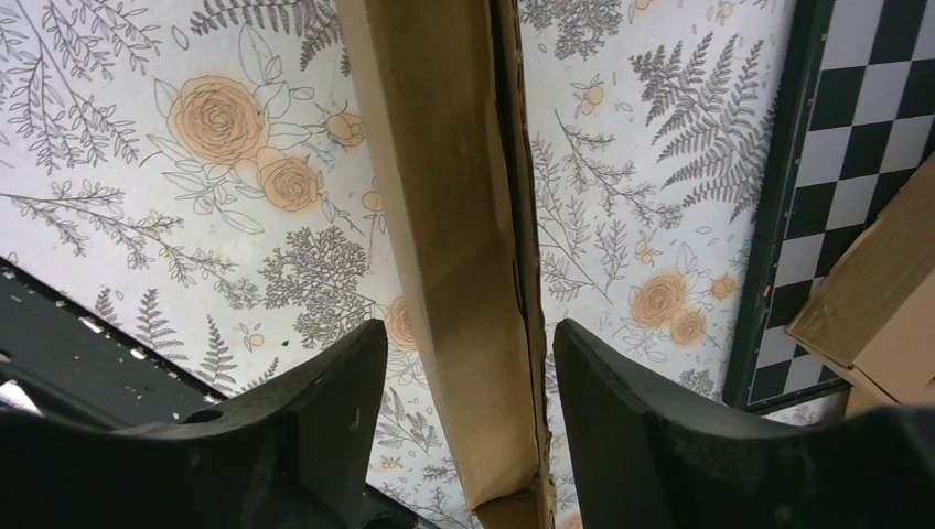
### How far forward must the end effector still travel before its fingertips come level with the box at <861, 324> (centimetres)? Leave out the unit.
9.4

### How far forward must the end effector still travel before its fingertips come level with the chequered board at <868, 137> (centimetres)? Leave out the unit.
18.2

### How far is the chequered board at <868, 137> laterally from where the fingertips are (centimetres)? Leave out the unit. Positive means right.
+25.9

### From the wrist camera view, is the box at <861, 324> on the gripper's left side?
no

